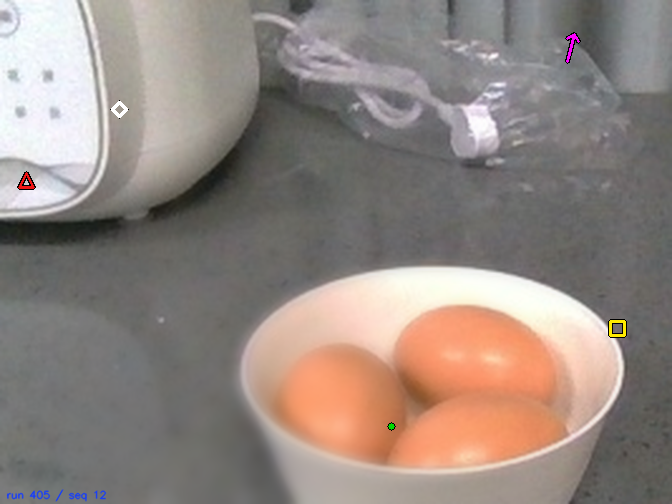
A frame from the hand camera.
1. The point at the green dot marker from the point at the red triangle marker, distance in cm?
24.9
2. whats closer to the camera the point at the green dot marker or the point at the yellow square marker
point at the green dot marker
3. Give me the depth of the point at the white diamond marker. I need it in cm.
47.0
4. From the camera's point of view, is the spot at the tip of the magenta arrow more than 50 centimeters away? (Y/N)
Y
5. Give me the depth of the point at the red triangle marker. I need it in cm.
48.0
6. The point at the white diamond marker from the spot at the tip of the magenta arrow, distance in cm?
38.1
